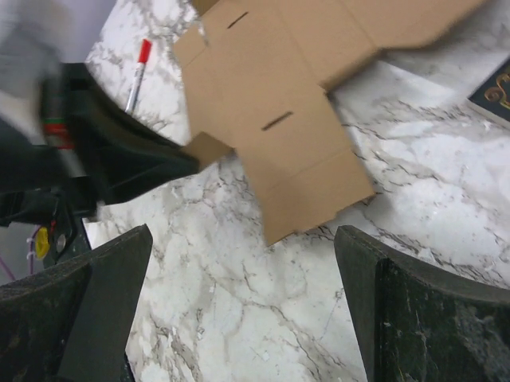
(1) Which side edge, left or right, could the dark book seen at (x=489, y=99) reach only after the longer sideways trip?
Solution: left
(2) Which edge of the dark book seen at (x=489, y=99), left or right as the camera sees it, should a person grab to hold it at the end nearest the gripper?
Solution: left
